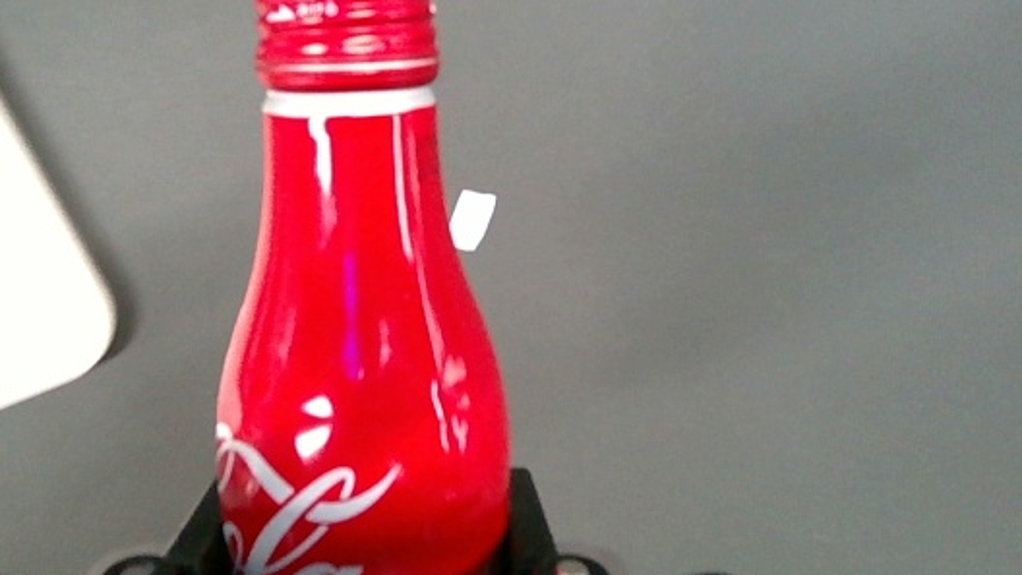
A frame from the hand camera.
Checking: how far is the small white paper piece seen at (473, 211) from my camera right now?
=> 365 millimetres
